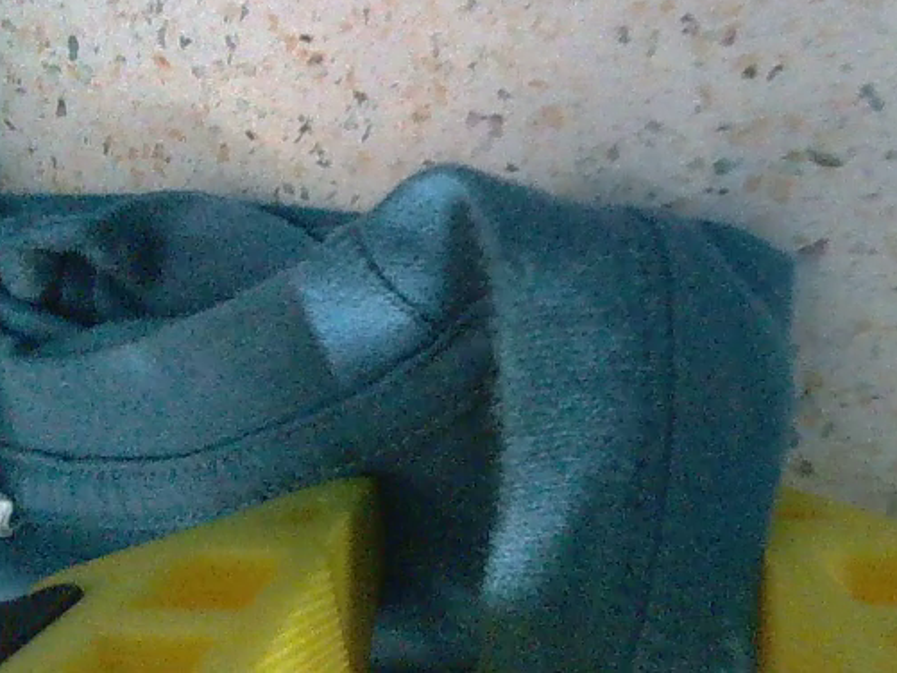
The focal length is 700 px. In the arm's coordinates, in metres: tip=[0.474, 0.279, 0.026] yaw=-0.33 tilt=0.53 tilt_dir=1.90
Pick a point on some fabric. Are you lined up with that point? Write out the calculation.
Fabric: at (554, 376)
Spot straight below the gripper: (541, 510)
Gap right in the picture ≈ 0.008 m
Gap up in the picture ≈ 0.023 m
Picture right, in the arm's axes = (cos(yaw), sin(yaw)) = (cos(-0.33), sin(-0.33)) = (0.946, -0.324)
Picture up, in the arm's axes = (-sin(yaw), cos(yaw)) = (0.324, 0.946)
Move = gap right × picture right + gap up × picture up = 0.008 × (0.946, -0.324) + 0.023 × (0.324, 0.946) = (0.015, 0.019) m
New position = tip + move = (0.474, 0.279) + (0.015, 0.019) = (0.489, 0.298) m
Distance to move = √(0.015² + 0.019²) = 0.024 m
Lined up (within 0.02 m)? 0.024 ≥ 0.02, so no
